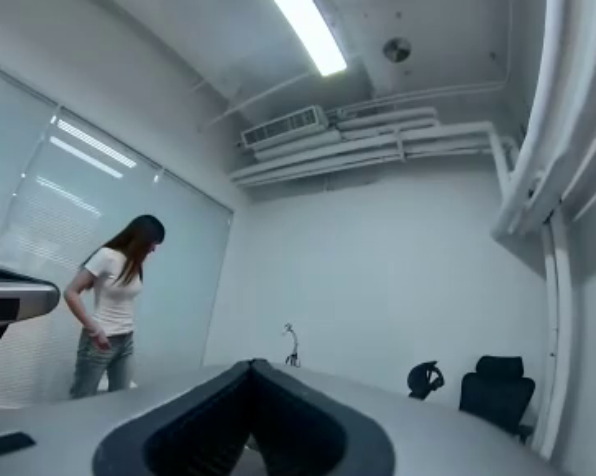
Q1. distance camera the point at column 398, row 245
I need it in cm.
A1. 213.7 centimetres

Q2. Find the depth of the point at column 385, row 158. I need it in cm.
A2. 219.1 centimetres

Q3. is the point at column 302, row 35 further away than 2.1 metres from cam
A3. no

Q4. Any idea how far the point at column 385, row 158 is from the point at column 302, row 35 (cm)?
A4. 126.7 centimetres

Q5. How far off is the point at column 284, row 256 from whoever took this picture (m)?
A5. 2.618 metres

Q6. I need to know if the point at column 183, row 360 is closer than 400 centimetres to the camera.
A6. yes

